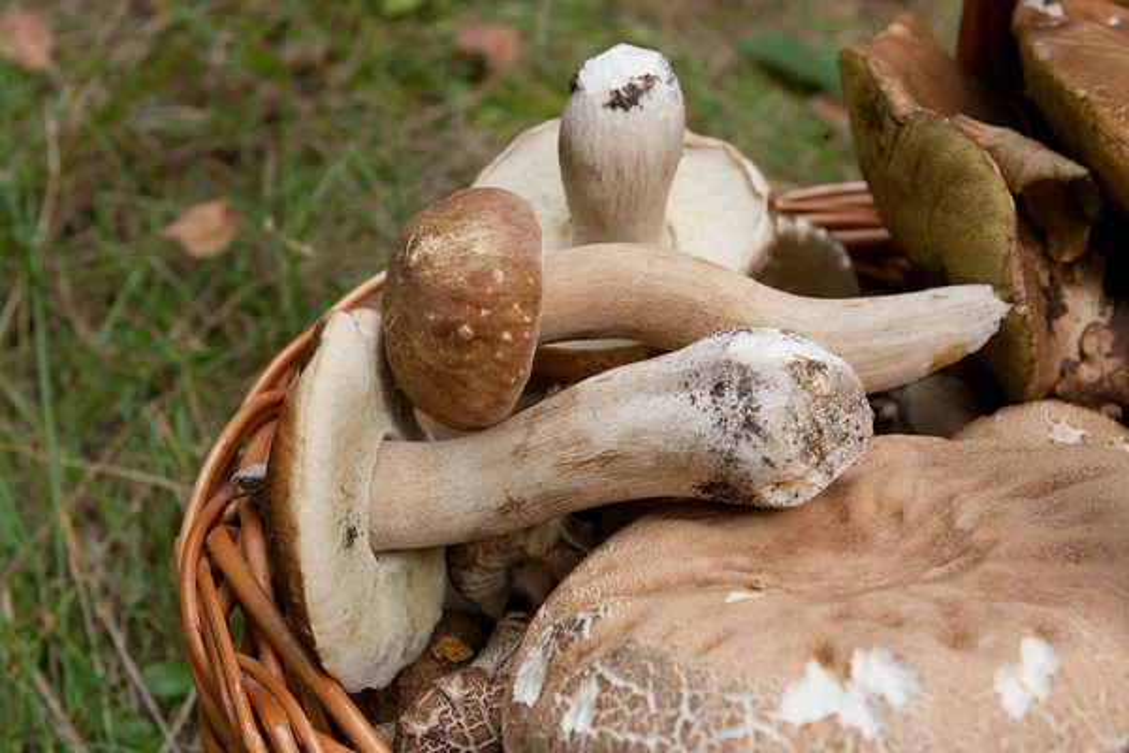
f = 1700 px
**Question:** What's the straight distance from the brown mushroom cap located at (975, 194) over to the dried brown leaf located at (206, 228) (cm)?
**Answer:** approximately 37 cm

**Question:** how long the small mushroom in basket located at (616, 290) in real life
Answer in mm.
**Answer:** approximately 158 mm

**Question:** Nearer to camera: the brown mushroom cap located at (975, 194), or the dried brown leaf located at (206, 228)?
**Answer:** the brown mushroom cap

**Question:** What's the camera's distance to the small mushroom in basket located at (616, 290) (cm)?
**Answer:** approximately 46 cm

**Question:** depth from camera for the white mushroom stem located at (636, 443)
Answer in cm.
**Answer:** approximately 43 cm

